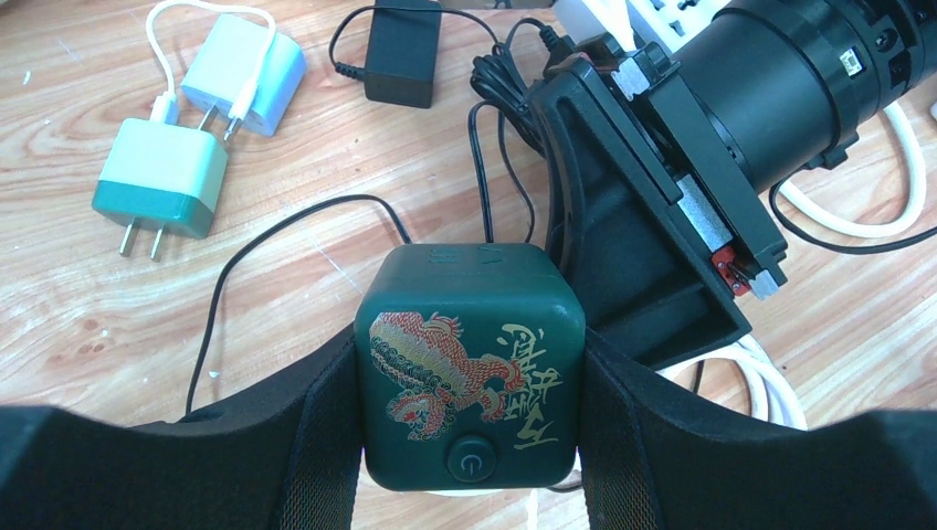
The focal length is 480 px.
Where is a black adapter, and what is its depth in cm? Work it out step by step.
Pixel: (404, 30)
Endpoints: (368, 47), (435, 55)
Span in the image = sqrt((435 - 368)**2 + (55 - 47)**2) = 67 px
True span ~ 3.3 cm
Distance from the camera = focal length * true span / span in the image = 480 * 3.3 / 67 = 23.6 cm
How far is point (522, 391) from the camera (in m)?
0.115
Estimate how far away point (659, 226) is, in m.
0.141
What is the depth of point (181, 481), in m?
0.052
